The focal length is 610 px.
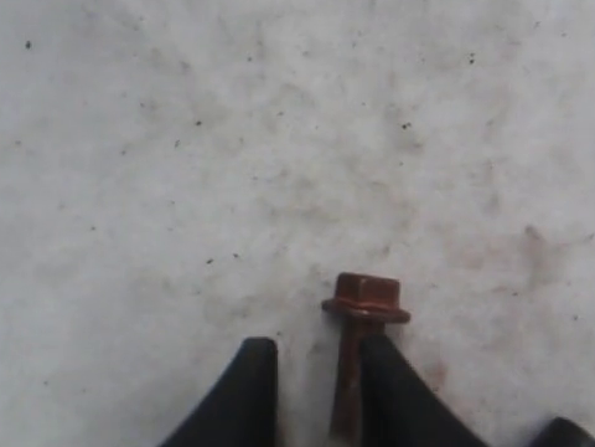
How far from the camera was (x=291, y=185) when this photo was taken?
0.148m

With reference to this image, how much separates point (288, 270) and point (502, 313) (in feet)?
0.180

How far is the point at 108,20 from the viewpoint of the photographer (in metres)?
0.147

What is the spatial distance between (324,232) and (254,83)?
40mm

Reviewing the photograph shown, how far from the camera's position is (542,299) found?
153 mm

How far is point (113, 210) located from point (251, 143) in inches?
1.40

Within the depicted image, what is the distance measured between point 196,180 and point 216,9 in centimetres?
4.3

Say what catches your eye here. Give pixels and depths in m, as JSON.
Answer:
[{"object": "loose bolt", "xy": [350, 415], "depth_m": 0.134}]

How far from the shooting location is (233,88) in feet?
0.488

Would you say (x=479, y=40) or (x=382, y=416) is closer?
(x=382, y=416)

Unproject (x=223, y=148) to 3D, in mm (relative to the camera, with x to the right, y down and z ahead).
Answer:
(-18, -18, 147)

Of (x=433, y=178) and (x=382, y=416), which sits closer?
(x=382, y=416)

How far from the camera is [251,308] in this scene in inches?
5.65

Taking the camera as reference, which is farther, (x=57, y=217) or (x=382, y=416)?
(x=57, y=217)

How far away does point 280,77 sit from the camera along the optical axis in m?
0.151

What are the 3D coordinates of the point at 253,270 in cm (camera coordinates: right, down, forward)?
(-1.0, 1.1, 14.5)

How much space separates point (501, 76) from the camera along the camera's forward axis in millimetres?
158

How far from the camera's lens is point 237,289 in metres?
0.144
